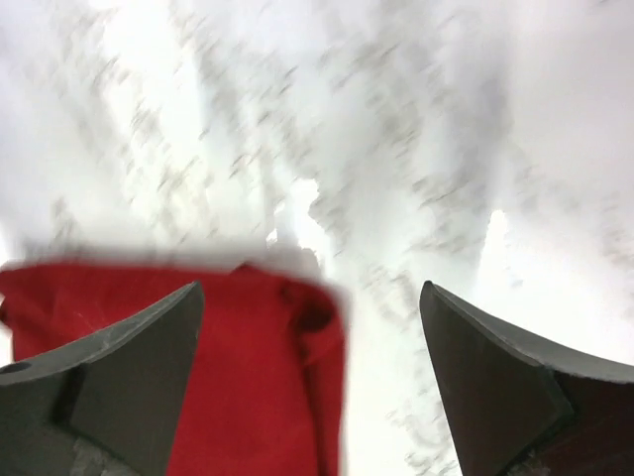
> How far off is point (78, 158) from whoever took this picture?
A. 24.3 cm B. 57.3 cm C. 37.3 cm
A
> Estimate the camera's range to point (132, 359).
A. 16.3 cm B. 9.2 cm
B
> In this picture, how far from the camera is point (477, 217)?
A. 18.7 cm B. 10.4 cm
A
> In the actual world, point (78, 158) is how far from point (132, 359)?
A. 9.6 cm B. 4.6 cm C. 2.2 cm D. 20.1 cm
D
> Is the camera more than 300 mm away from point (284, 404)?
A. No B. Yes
A
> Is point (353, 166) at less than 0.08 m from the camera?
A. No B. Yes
A
